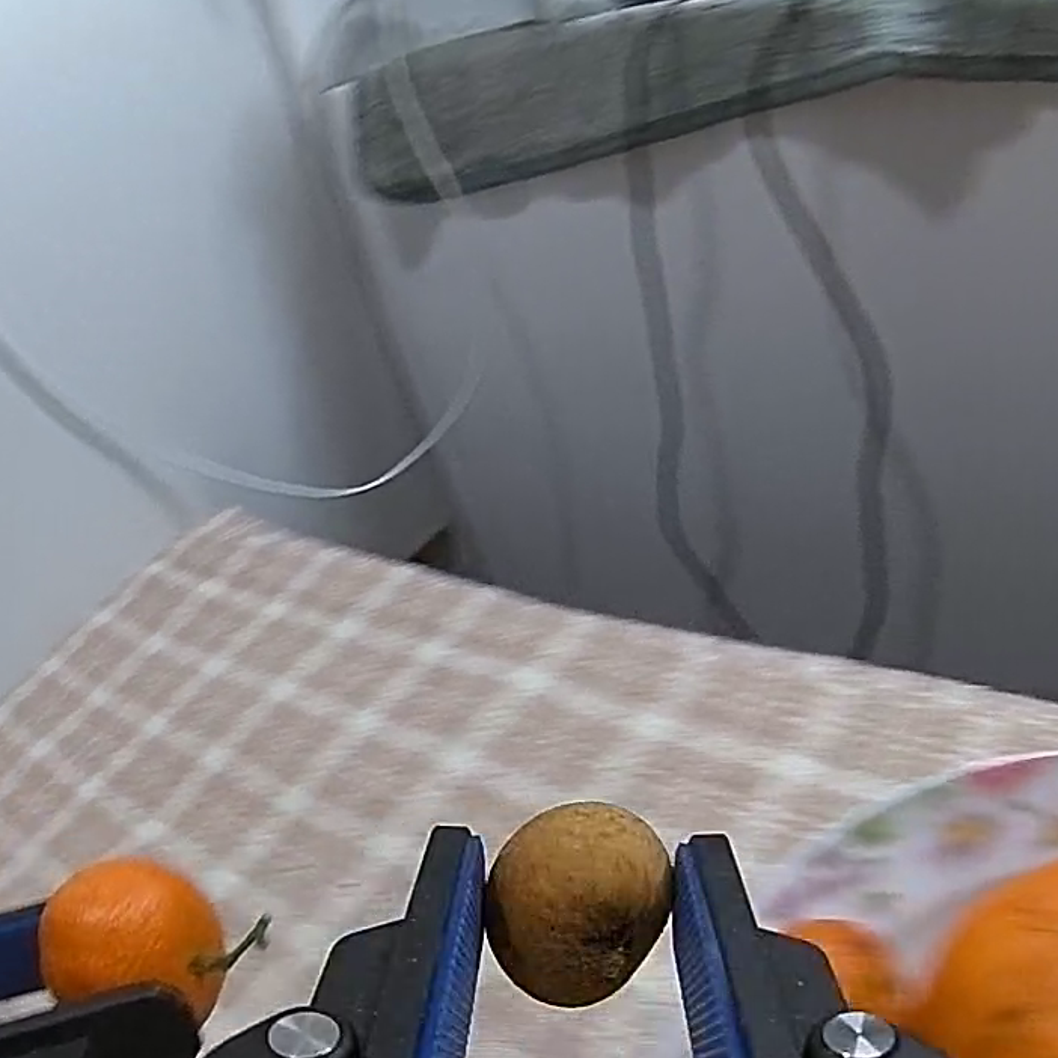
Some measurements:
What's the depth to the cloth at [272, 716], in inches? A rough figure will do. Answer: 13
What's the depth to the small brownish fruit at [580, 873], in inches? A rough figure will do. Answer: 4
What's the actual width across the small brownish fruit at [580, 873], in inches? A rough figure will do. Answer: 1
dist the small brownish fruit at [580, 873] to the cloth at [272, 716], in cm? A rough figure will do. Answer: 25
